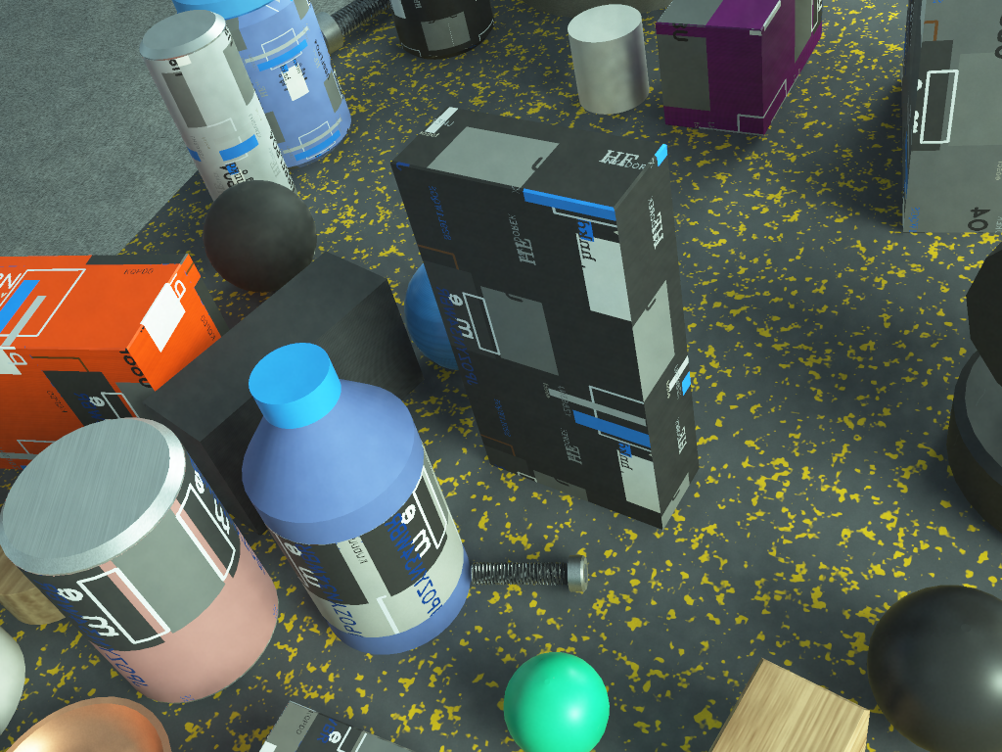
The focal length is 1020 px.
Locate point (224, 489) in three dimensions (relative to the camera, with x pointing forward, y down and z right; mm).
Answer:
(479, 53, -130)

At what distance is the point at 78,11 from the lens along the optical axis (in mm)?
3192

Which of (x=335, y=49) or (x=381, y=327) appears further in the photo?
(x=335, y=49)

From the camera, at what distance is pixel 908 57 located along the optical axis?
22.84 inches

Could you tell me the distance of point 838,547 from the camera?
16.89 inches

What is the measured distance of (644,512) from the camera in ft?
1.475

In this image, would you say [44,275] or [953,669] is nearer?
[953,669]

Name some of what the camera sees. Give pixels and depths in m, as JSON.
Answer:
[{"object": "ball", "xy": [556, 704], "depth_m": 0.366}, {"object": "cylinder", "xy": [609, 59], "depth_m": 0.659}]

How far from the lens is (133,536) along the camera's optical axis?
1.207 feet

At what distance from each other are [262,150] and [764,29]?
0.313 metres

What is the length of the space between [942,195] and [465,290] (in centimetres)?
28.0

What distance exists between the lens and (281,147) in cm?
70.1

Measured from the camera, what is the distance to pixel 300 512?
14.52 inches

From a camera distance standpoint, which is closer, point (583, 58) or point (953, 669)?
point (953, 669)

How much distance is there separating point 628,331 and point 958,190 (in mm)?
259

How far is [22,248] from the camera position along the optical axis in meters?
2.299

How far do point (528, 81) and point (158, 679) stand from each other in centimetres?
49.1

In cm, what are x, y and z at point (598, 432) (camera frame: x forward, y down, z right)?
(42.4, 2.3, 4.0)
